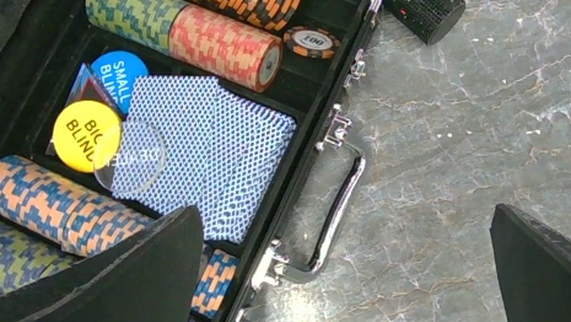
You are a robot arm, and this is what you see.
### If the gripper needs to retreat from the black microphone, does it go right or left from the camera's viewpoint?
left

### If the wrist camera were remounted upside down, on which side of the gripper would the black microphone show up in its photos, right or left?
left

